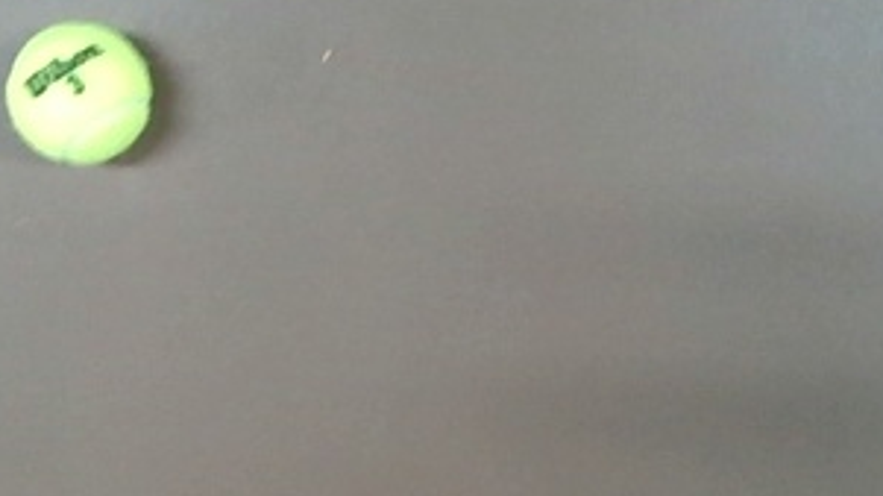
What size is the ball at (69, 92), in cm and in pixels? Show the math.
Real span ≈ 6.8 cm
Endpoints: (7, 92), (151, 92)
Span in pixels = 151 − 7 = 144 px
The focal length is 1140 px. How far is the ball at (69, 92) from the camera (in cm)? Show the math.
Depth = focal length × real span ÷ span in pixels = 1140 × 6.8 ÷ 144 = 53.8 cm
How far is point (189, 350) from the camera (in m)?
0.615
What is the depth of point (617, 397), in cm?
61.1
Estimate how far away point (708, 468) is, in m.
0.616
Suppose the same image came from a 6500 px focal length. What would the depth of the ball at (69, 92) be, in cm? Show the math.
Depth = focal length × real span ÷ span in pixels = 6500 × 6.8 ÷ 144 = 306.9 cm
